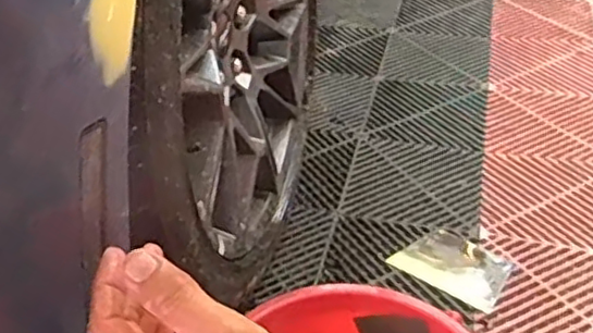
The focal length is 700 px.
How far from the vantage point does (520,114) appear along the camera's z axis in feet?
4.17

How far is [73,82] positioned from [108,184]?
8.2 cm

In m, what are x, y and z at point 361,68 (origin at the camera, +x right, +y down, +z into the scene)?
(0.128, -0.197, 1.408)

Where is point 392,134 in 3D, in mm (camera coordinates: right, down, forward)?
(161, -56, 1224)

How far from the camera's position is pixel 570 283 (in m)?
0.96

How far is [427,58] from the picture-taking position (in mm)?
1407

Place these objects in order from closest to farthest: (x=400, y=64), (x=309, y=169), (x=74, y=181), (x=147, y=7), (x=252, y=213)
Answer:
(x=74, y=181) < (x=147, y=7) < (x=252, y=213) < (x=309, y=169) < (x=400, y=64)

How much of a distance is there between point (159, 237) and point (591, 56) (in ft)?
3.57

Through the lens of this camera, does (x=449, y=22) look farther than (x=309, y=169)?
Yes

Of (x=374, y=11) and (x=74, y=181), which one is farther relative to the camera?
(x=374, y=11)

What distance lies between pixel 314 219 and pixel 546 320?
1.090 ft

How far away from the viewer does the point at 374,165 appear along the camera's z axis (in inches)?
45.32

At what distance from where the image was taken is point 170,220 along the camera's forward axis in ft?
1.99

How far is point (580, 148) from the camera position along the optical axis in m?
1.19

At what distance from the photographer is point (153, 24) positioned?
20.91 inches

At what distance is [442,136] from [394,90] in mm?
152

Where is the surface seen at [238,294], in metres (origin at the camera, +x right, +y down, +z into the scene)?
(-0.067, 0.145, 0.800)

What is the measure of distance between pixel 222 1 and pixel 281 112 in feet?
0.81

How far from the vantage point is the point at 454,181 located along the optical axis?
1120 millimetres

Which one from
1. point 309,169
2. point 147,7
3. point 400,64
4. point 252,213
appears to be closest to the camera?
point 147,7

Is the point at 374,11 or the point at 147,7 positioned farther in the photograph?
the point at 374,11

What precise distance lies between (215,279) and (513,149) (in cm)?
65.5

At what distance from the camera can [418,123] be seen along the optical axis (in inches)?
49.09
